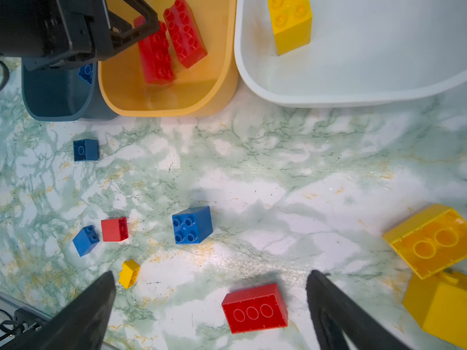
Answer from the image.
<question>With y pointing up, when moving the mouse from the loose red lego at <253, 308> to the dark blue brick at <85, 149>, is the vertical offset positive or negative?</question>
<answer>Positive</answer>
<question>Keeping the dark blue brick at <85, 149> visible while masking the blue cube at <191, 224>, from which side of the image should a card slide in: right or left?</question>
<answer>Right</answer>
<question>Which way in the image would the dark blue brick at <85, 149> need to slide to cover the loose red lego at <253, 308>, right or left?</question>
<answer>Right</answer>
